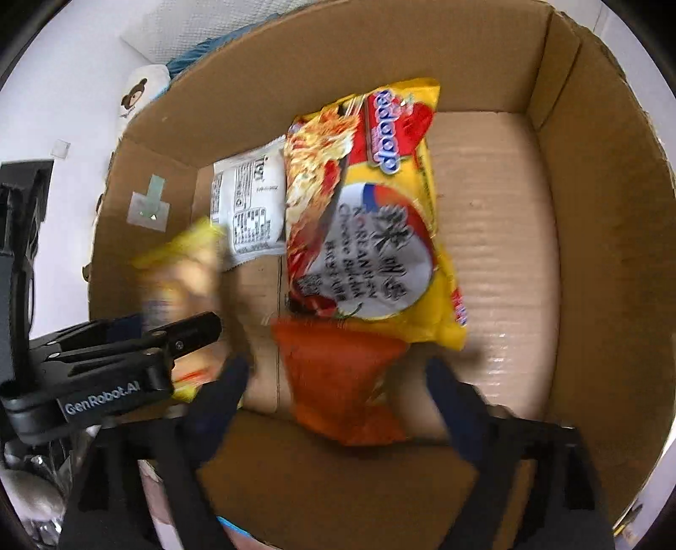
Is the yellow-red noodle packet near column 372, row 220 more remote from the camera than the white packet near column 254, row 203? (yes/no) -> No
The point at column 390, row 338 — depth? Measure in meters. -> 0.117 m
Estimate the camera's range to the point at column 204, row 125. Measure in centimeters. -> 15.1 cm
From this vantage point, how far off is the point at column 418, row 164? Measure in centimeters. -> 11.4 cm
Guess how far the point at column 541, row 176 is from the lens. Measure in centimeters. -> 11.3 cm
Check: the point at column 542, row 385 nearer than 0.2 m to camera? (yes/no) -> Yes
